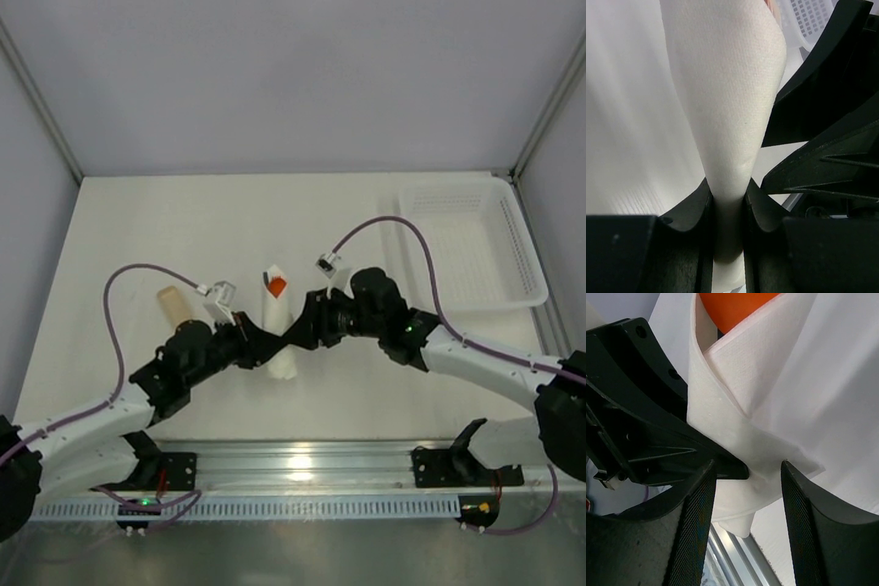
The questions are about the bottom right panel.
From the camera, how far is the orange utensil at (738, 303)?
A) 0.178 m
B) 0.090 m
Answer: B
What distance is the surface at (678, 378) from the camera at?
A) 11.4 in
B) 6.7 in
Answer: B
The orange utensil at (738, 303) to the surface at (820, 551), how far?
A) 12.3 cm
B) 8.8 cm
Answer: B
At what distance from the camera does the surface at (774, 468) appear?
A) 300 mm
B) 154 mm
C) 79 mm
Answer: B
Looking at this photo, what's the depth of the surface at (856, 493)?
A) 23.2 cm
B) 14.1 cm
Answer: A
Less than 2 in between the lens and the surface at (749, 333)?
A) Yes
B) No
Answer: B
